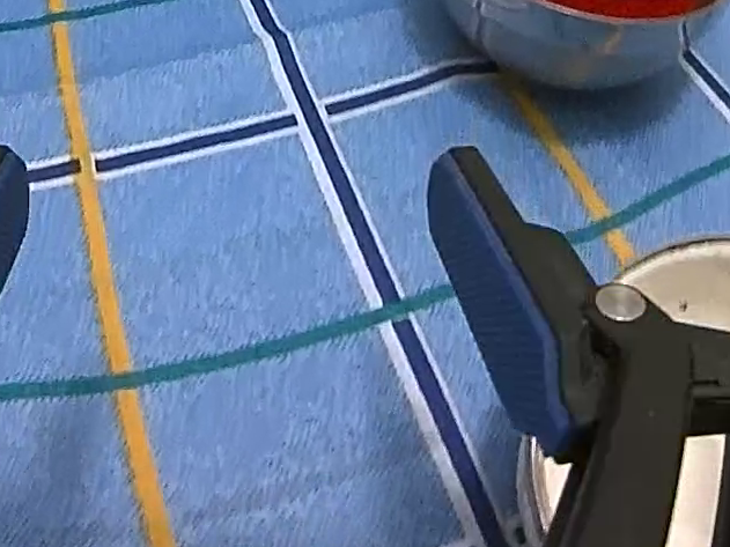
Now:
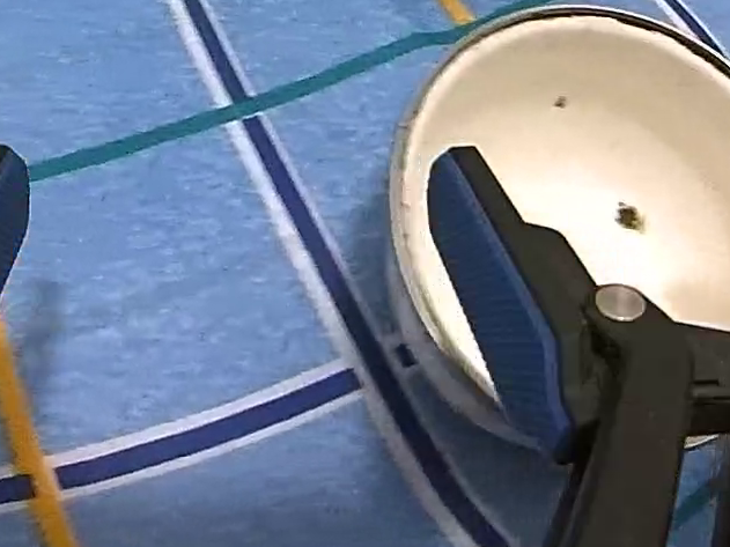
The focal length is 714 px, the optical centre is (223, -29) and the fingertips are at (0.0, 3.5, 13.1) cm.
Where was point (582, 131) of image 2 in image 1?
[696, 318]
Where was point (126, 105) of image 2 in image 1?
[285, 304]
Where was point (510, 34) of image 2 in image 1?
[652, 263]
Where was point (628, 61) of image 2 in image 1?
out of view
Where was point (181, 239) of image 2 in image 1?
[331, 433]
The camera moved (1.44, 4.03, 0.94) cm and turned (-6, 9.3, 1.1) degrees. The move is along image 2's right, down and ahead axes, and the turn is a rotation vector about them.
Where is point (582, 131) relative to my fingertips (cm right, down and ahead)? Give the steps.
Match in image 1: (696, 318)
Lens distortion: too large to triangulate
Estimated depth ≈ 17.3 cm
Right of the camera ≈ 9.8 cm
Down from the camera ≈ 4.3 cm
From the fingertips = (right, down, depth) - fingertips = (9.8, 4.3, 17.3) - (0.0, 3.5, 13.1) = (9.8, 0.8, 4.2) cm
Between the fingers? no
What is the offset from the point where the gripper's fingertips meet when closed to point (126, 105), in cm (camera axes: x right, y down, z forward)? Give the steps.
Match in image 1: (285, 304)
Lens distortion: too large to triangulate
Estimated depth ≈ 19.1 cm
Right of the camera = (x - centre x) · depth / focal length = (126 - 223) · 19.1 / 714 = -2.6 cm
Down from the camera = (y - centre y) · depth / focal length = (105 - (-29)) · 19.1 / 714 = 3.6 cm
From the fingertips = (right, down, depth) - fingertips = (-2.6, 3.6, 19.1) - (0.0, 3.5, 13.1) = (-2.6, 0.1, 6.0) cm
Between the fingers? no
